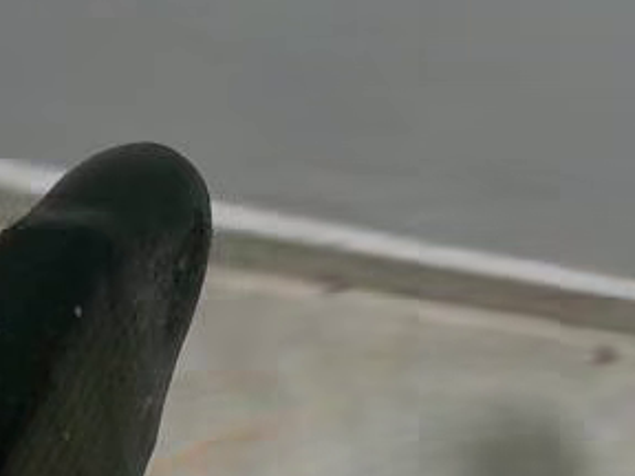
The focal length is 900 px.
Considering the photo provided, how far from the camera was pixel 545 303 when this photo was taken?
0.707m

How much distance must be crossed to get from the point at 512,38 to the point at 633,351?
406 millimetres

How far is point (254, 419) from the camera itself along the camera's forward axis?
696 millimetres

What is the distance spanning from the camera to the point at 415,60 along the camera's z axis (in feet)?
1.464

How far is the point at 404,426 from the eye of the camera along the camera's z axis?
0.702 metres

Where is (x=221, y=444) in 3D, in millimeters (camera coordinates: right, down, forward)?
(-67, 149, 690)

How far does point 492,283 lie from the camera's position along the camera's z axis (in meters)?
0.686

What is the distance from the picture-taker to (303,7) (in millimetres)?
422

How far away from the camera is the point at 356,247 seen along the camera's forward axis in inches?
26.30

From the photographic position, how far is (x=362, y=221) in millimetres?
650

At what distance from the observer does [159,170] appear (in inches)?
3.75

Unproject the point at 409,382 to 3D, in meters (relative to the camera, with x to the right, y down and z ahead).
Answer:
(0.073, 0.112, 0.712)

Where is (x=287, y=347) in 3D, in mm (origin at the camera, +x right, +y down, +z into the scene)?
(-21, 83, 716)
